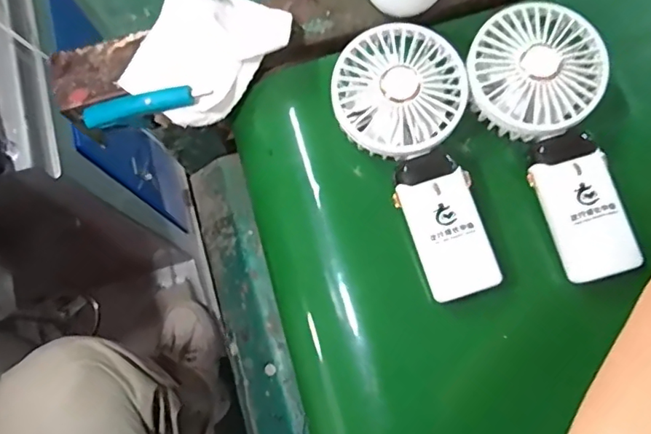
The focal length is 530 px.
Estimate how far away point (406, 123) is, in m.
0.330
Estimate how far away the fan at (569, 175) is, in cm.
34.7
